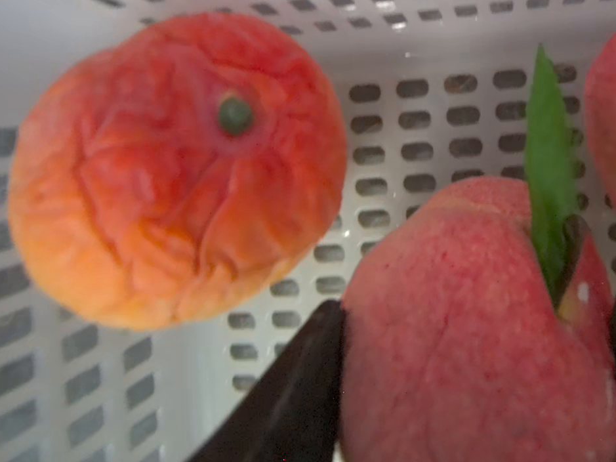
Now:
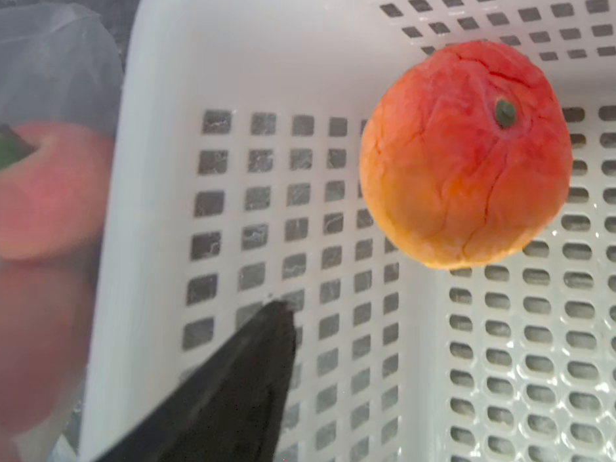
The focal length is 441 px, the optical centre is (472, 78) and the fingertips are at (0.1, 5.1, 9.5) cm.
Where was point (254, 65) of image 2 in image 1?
out of view
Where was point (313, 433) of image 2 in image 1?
out of view
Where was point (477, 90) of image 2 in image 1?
[186, 89]
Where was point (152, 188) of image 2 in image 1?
out of view
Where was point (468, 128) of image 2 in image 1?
[162, 148]
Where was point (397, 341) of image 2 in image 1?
[152, 397]
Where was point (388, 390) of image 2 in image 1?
out of view
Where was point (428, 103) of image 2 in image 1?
[94, 117]
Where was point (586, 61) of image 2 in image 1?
[374, 31]
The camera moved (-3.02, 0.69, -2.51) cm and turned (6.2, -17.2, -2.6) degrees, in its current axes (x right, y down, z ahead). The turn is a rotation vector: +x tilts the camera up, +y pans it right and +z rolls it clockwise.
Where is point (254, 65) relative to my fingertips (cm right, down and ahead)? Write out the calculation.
Match in image 1: out of view, so can't triangulate
Estimated depth ≈ 13.3 cm
Right of the camera = (x - centre x) * depth / focal length = (254 - 472) * 13.3 / 441 = -6.6 cm
Down from the camera = (y - centre y) * depth / focal length = (65 - 78) * 13.3 / 441 = -0.4 cm
From the fingertips = (right, down, depth) - fingertips = (-6.6, -0.4, 13.3) - (0.1, 5.1, 9.5) = (-6.7, -5.5, 3.8) cm
Between the fingers? no
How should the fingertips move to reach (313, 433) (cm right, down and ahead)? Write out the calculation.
Match in image 1: out of view, so can't triangulate
Estimated depth ≈ 14.1 cm
Right of the camera ≈ -5.1 cm
Down from the camera ≈ 10.6 cm
From the fingertips = (right, down, depth) - fingertips = (-5.1, 10.6, 14.1) - (0.1, 5.1, 9.5) = (-5.2, 5.5, 4.6) cm
Between the fingers? no
